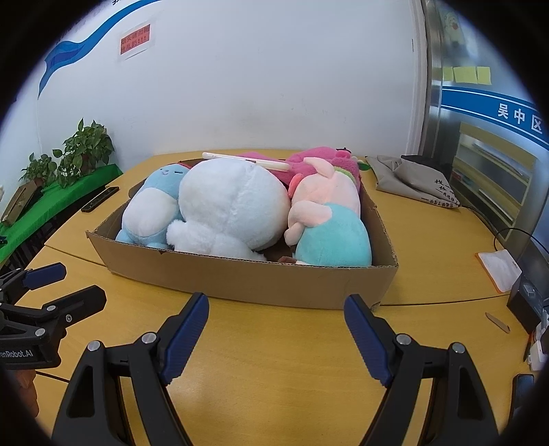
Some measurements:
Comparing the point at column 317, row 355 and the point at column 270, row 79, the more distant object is the point at column 270, row 79.
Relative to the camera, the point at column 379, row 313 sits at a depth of 25 cm.
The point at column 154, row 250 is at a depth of 22 cm.
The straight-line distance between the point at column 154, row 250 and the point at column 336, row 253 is 21 cm.
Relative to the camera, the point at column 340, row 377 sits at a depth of 18 cm.
